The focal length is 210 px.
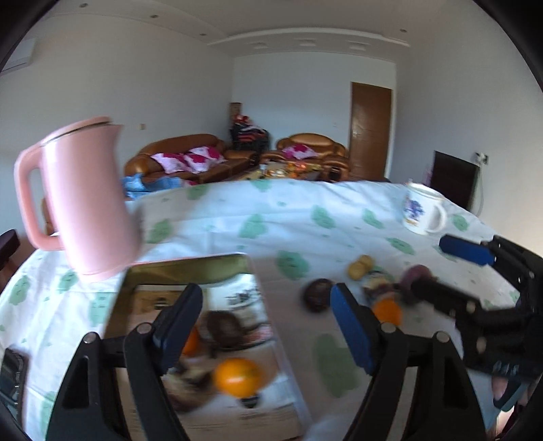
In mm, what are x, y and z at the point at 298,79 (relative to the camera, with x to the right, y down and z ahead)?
(676, -3168, 3434)

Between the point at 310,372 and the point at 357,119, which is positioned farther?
the point at 357,119

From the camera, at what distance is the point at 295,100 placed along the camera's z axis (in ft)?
12.027

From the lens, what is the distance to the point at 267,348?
6.70 inches

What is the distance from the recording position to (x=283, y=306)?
22.2 centimetres

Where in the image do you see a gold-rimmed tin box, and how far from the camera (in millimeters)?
[187,263], 226 millimeters

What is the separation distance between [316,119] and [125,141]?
3492 mm

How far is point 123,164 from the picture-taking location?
2072mm

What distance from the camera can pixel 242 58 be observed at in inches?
137.11

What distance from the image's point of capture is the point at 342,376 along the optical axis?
0.142 m

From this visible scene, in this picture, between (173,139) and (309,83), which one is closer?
(173,139)

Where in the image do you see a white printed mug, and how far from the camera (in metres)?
[421, 212], 0.352 metres

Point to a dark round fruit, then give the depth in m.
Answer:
(224,326), 0.165 m

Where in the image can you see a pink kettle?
(85, 204)

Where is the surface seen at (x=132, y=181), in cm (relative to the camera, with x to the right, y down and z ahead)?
(-88.1, -33.5, 113.7)

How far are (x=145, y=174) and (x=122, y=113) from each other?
93.4 cm

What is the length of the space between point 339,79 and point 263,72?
1636 mm

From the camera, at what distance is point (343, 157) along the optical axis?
3.420 metres

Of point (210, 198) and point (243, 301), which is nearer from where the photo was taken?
point (243, 301)

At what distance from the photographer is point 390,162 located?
3.613m

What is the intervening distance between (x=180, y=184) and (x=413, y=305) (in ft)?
5.114
